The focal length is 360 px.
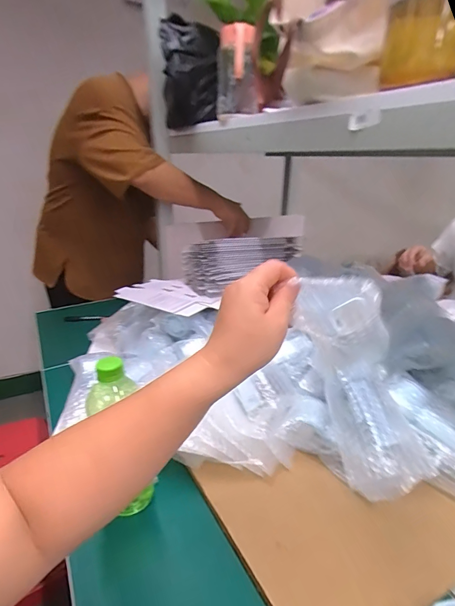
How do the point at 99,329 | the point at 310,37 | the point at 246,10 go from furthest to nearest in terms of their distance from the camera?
1. the point at 99,329
2. the point at 246,10
3. the point at 310,37

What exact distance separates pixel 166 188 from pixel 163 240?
233mm

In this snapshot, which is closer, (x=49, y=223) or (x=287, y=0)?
(x=287, y=0)

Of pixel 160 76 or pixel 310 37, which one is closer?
pixel 310 37

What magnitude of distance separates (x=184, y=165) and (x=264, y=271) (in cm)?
56.1

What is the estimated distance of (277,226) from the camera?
1169mm

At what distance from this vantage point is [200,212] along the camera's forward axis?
0.990m

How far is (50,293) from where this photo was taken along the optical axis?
1191mm

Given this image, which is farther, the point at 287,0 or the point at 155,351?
the point at 155,351

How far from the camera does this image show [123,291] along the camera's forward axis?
0.834 m

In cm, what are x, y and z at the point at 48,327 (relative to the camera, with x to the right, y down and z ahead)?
(-50.1, 6.8, 100.1)

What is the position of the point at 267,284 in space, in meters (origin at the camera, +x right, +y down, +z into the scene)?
(0.040, -0.018, 0.356)

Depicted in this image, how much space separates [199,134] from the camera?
0.763 m

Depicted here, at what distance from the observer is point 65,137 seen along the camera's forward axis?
2.926 ft

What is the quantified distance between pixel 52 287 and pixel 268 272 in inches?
40.75

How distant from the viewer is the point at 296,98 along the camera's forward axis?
50.5 cm

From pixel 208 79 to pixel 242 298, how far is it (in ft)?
1.792

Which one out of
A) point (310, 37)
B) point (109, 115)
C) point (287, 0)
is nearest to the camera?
point (310, 37)

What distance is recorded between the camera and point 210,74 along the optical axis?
688 mm

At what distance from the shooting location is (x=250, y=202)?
103.4 cm

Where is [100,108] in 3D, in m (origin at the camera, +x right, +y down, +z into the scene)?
(-0.283, -0.433, 0.798)

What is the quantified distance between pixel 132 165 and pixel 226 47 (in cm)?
31.7

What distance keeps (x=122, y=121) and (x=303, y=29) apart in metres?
0.488
